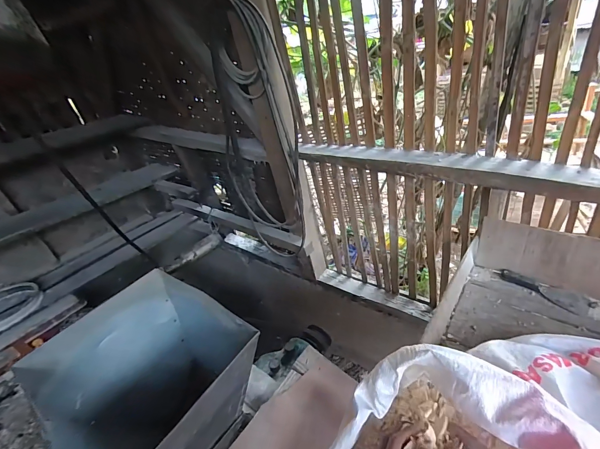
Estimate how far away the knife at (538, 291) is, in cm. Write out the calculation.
Edges: (497, 273), (578, 313)
Actual size across the view ≈ 22.6 cm
Apparent size = √((578 - 497)² + (313 - 273)²) = 90 px
Focal length ≈ 310 px
Distance = focal length · actual size / apparent size = 310 · 22.6 / 90 = 77.8 cm
